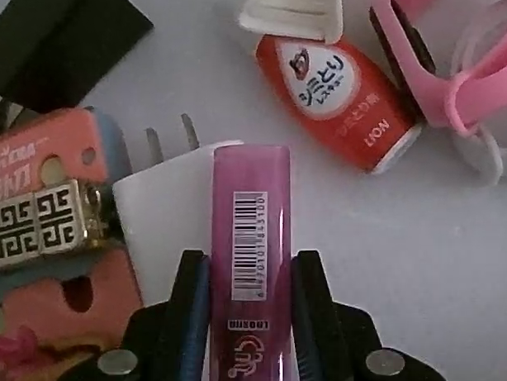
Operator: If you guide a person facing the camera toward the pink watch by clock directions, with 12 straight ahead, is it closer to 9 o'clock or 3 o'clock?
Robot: 9 o'clock
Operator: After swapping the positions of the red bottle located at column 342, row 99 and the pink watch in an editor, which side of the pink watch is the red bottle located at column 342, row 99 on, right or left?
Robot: right
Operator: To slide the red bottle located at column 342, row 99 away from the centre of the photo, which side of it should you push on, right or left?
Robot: left
